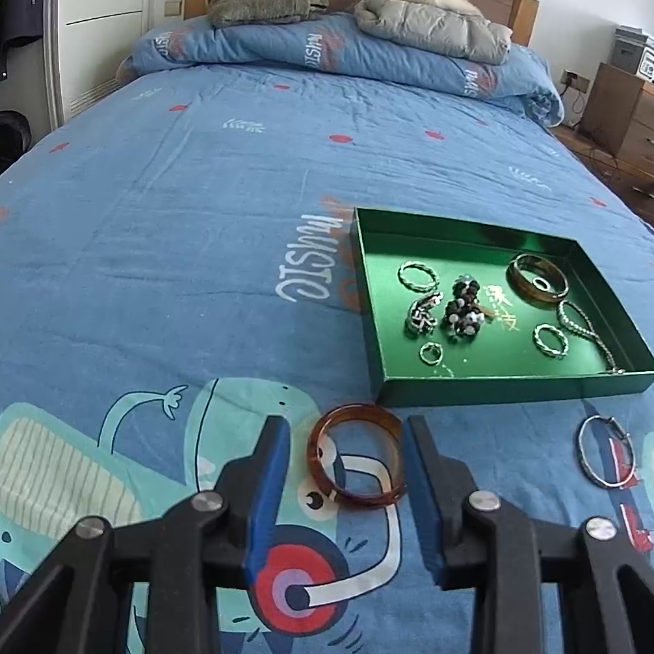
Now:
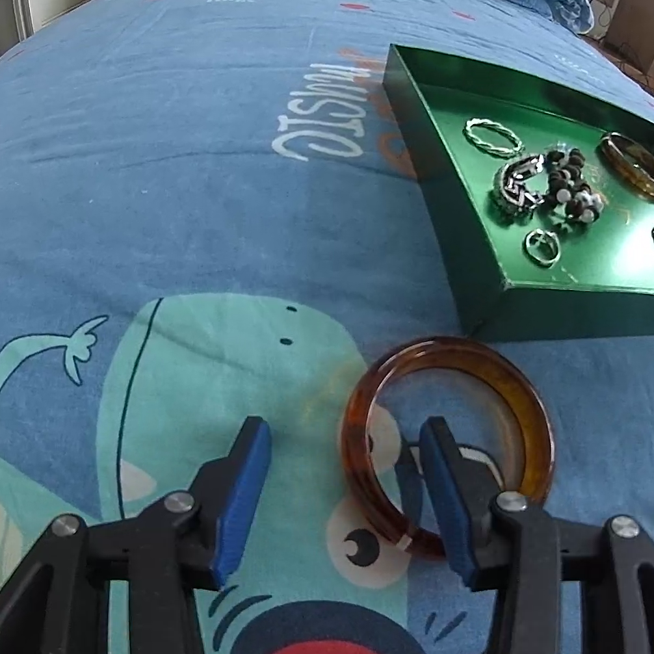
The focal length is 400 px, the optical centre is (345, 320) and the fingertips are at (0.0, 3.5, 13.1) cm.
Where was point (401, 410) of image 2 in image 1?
[336, 438]
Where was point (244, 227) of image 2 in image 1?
[260, 342]
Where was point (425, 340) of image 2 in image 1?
[350, 404]
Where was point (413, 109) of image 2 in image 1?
[361, 266]
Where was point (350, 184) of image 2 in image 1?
[320, 317]
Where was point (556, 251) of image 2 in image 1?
[440, 355]
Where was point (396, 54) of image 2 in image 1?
[356, 218]
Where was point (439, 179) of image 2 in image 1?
[367, 315]
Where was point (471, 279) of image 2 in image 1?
[376, 374]
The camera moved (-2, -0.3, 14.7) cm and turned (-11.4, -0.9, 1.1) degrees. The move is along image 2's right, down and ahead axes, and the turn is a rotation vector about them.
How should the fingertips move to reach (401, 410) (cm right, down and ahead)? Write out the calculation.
Match in image 1: (336, 438)
Lens distortion: small
Corrected for the turn = (336, 438) rotated by (11.4, 0.9, -1.1) degrees = (344, 355)
Parallax in x = 344 - 401 = -57 px
Pixels from centre = 344 - 345 = -1 px
Depth = (focal length * move right - pixels from centre * move ahead) / parallax = (400 * (-2) - (-1) * 14.7) / (-57) = (-800 - (-14.7)) / (-57) = -785.3 / (-57) = 13.8 cm
Right of the camera = (x - centre x) * depth / focal length = (401 - 345) * 13.8 / 400 = 1.9 cm
Down from the camera = (y - centre y) * depth / focal length = (410 - 320) * 13.8 / 400 = 3.1 cm
From the fingertips = (right, down, depth) - fingertips = (1.9, 3.1, 13.8) - (0.0, 3.5, 13.1) = (1.9, -0.4, 0.7) cm
Between the fingers? maybe
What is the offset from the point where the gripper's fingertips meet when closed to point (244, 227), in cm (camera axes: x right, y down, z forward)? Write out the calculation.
Match in image 1: (260, 342)
Lens distortion: too large to triangulate
Depth ~ 16.4 cm
Right of the camera ~ -4.4 cm
Down from the camera ~ -4.0 cm
From the fingertips = (right, down, depth) - fingertips = (-4.4, -4.0, 16.4) - (0.0, 3.5, 13.1) = (-4.4, -7.5, 3.3) cm
Between the fingers? no
